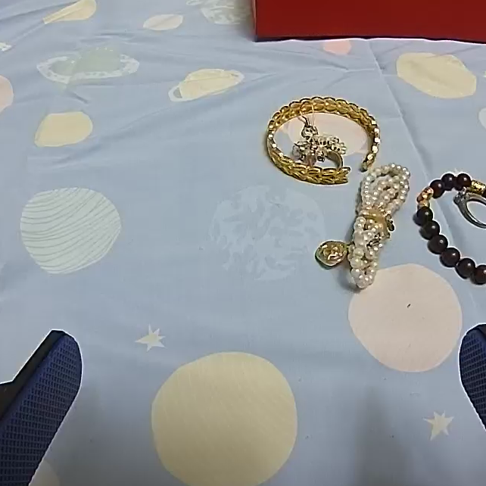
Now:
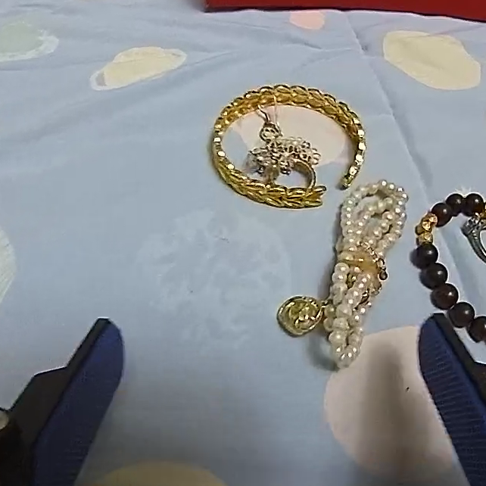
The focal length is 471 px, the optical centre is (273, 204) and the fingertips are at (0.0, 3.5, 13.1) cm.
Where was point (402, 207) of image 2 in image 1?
[406, 181]
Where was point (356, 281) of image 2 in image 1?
[370, 227]
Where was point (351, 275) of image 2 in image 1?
[367, 224]
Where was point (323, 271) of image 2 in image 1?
[348, 225]
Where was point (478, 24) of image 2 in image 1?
[478, 45]
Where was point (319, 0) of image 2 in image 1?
[346, 30]
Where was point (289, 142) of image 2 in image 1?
[323, 138]
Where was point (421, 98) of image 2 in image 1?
[426, 105]
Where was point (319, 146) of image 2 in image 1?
[346, 141]
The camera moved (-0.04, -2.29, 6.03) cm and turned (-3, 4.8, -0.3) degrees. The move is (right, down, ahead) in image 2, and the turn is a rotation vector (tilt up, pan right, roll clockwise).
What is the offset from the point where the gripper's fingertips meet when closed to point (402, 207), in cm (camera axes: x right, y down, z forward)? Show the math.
Match in image 1: (406, 181)
Lens distortion: small
Without the rotation = (406, 181) rotated by (3, -4.8, 0.3) degrees = (365, 157)
Disparity in y = 157 - 207 = -50 px
Pixels from centre = 157 - 204 = -47 px
Depth = (focal length × move down - pixels from centre × move ahead) / disparity = (471 × (-2.29) - (-47) × 6.03) / (-50) = (-1078.59 - (-283.41)) / (-50) = -795.18 / (-50) = 15.9 cm
Right of the camera = (x - centre x) × depth / focal length = (402 - 273) × 15.9 / 471 = 4.4 cm
Down from the camera = (y - centre y) × depth / focal length = (207 - 204) × 15.9 / 471 = 0.1 cm
From the fingertips = (right, down, depth) - fingertips = (4.4, 0.1, 15.9) - (0.0, 3.5, 13.1) = (4.4, -3.4, 2.8) cm
Between the fingers? no
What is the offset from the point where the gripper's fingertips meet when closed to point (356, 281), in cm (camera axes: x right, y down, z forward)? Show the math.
Match in image 1: (370, 227)
Lens distortion: small
Without the rotation = (370, 227) rotated by (3, -4.8, 0.3) degrees = (329, 203)
Disparity in y = 203 - 281 = -78 px
Pixels from centre = 203 - 204 = -1 px
Depth = (focal length × move down - pixels from centre × move ahead) / disparity = (471 × (-2.29) - (-1) × 6.03) / (-78) = (-1078.59 - (-6.03)) / (-78) = -1072.56 / (-78) = 13.8 cm
Right of the camera = (x - centre x) × depth / focal length = (356 - 273) × 13.8 / 471 = 2.4 cm
Down from the camera = (y - centre y) × depth / focal length = (281 - 204) × 13.8 / 471 = 2.3 cm
From the fingertips = (right, down, depth) - fingertips = (2.4, 2.3, 13.8) - (0.0, 3.5, 13.1) = (2.4, -1.2, 0.7) cm
Between the fingers? maybe
